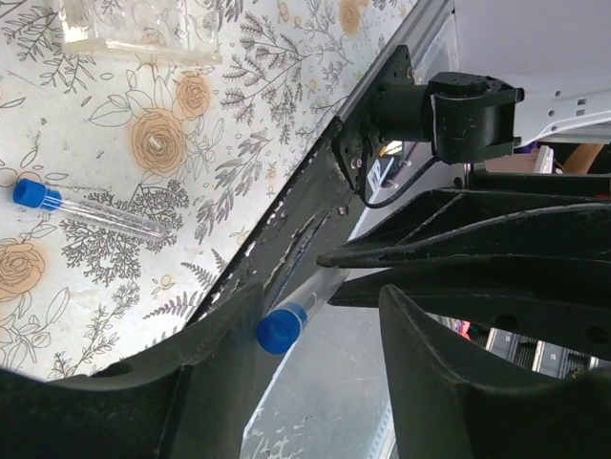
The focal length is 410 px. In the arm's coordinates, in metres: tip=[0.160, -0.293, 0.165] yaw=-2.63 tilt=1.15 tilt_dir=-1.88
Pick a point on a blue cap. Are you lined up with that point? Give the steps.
Blue cap: pixel (34, 195)
Spot straight below the gripper: (88, 236)
Gap right in the image ≈ -0.029 m
Gap up in the image ≈ 0.026 m
Image right, in the arm's axes = (cos(yaw), sin(yaw)) = (cos(-2.63), sin(-2.63)) = (-0.872, -0.490)
Image up, in the arm's axes = (-sin(yaw), cos(yaw)) = (0.490, -0.872)
Move = gap right * image right + gap up * image up = -0.029 * (-0.872, -0.490) + 0.026 * (0.490, -0.872) = (0.038, -0.008) m
Target = tip + move = (0.160, -0.293) + (0.038, -0.008) = (0.198, -0.301) m
Distance to move = sqrt(0.038^2 + (-0.008)^2) = 0.039 m
Lined up (within 0.02 m)? 0.039 >= 0.02, so no
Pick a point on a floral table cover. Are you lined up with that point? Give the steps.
Floral table cover: pixel (53, 295)
Spot straight below the gripper: (88, 236)
Gap right in the image ≈ -0.021 m
Gap up in the image ≈ -0.029 m
Image right, in the arm's axes = (cos(yaw), sin(yaw)) = (cos(-2.63), sin(-2.63)) = (-0.872, -0.490)
Image up, in the arm's axes = (-sin(yaw), cos(yaw)) = (0.490, -0.872)
Move = gap right * image right + gap up * image up = -0.021 * (-0.872, -0.490) + (-0.029) * (0.490, -0.872) = (0.004, 0.036) m
Target = tip + move = (0.160, -0.293) + (0.004, 0.036) = (0.164, -0.257) m
Distance to move = sqrt(0.004^2 + 0.036^2) = 0.036 m
Lined up (within 0.02 m)? 0.036 >= 0.02, so no
